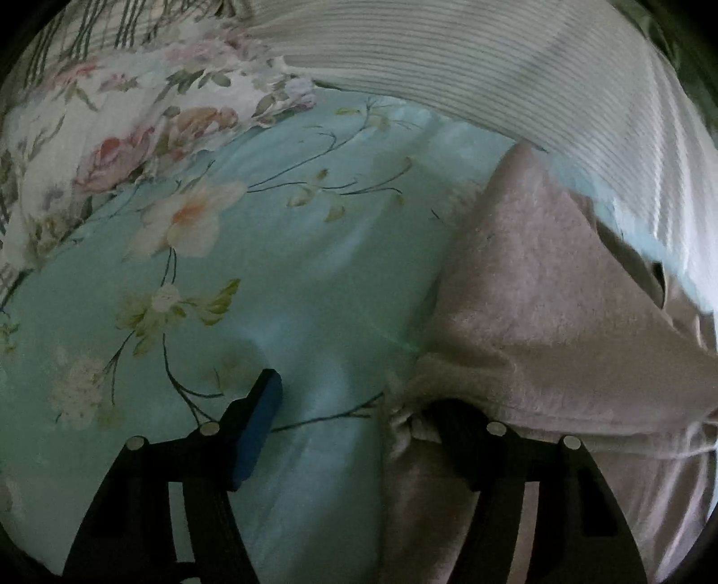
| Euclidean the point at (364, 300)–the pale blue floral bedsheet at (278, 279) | 5 centimeters |
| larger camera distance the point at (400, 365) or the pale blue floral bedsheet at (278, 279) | The pale blue floral bedsheet at (278, 279) |
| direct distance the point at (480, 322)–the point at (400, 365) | 4 centimeters |
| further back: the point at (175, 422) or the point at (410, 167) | The point at (410, 167) |
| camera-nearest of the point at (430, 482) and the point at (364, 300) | The point at (430, 482) |
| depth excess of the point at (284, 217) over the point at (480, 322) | 7 centimeters |
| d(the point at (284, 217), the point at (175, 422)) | 14 centimeters |
